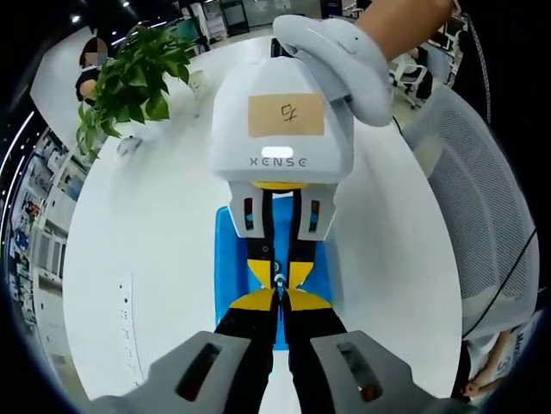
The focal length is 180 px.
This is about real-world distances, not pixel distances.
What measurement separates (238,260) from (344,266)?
141mm

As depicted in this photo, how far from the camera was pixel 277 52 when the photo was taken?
72 millimetres

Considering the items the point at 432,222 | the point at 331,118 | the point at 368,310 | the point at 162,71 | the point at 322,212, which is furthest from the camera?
the point at 162,71

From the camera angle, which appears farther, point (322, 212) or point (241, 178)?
point (322, 212)

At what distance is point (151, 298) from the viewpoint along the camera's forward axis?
8.80 inches

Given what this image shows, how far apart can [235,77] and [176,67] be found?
413mm

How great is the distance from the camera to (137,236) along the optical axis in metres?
0.282

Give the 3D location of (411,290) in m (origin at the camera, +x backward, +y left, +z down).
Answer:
(-0.182, -0.183, 0.114)

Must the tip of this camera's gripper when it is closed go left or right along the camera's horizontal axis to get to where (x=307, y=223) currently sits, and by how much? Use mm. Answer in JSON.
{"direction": "right", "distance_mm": 19}

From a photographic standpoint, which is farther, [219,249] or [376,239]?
[376,239]

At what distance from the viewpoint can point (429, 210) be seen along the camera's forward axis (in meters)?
0.226

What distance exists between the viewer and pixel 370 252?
0.218 metres

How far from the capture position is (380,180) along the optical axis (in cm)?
26.4

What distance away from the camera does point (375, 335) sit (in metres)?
0.166

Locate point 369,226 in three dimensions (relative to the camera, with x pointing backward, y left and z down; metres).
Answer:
(-0.234, -0.128, 0.027)

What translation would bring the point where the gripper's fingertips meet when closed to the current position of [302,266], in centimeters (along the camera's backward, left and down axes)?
(-3.9, -1.7, -0.7)

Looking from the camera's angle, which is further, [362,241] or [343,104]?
[362,241]

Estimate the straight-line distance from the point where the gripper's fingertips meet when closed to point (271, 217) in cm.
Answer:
6.4

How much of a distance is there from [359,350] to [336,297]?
0.175 m

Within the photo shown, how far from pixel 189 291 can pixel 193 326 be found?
0.055 meters

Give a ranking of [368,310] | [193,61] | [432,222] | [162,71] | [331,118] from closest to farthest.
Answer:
[331,118] < [368,310] < [432,222] < [162,71] < [193,61]

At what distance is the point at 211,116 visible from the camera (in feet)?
1.358

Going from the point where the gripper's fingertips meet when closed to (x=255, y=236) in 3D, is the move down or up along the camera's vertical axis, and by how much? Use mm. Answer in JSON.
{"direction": "up", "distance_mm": 34}

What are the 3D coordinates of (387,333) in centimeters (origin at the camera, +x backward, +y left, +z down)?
(-16.3, -14.2, 16.4)

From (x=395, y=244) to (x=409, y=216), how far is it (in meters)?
0.054

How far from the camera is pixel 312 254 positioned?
15.1 centimetres

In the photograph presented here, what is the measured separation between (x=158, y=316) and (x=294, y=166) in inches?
12.48
